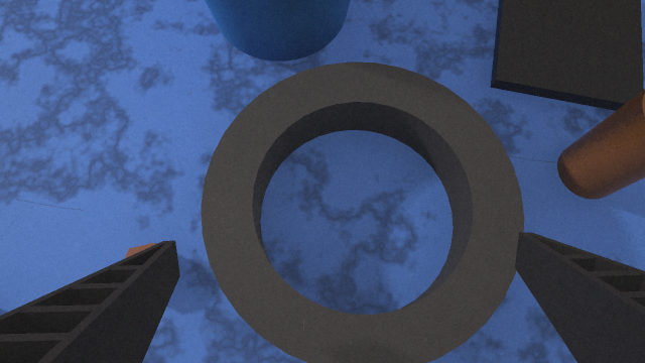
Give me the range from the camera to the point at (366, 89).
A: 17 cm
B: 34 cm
A

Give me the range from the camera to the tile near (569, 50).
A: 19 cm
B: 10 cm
A

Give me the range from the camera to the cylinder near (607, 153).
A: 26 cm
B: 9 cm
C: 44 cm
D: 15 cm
D

